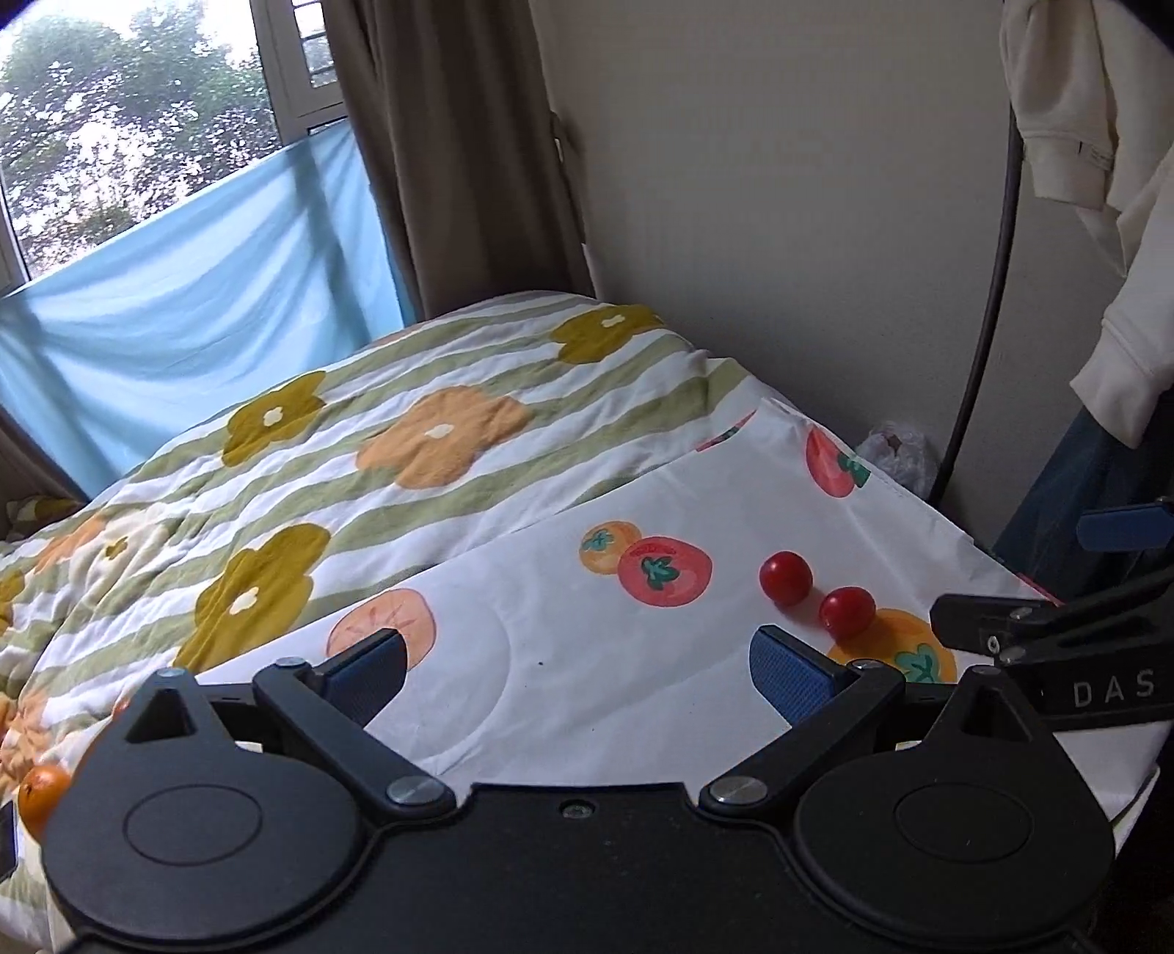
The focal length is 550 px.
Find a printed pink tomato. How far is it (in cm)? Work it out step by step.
Position in the image: (662, 571)
Edge pixels: (620, 559), (707, 585)
Apparent size = √((707 - 620)² + (585 - 559)²) = 91 px
Physical size ≈ 5.9 cm
Distance = focal length · physical size / apparent size = 550 · 5.9 / 91 = 35.7 cm
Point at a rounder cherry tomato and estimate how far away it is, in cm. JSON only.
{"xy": [784, 577], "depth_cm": 29.8}
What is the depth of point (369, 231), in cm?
129.5
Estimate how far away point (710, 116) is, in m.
0.778
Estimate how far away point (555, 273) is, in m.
1.430
